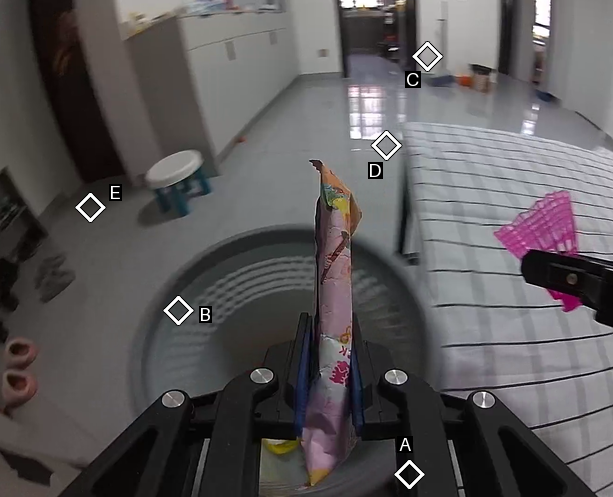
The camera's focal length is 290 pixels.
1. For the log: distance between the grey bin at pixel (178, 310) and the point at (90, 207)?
179.1 centimetres
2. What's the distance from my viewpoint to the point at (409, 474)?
4.2 centimetres
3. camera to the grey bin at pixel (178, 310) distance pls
27.7 centimetres
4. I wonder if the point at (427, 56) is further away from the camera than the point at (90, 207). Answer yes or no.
yes
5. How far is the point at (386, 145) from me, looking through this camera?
143.8 centimetres
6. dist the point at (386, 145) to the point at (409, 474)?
157.2 centimetres
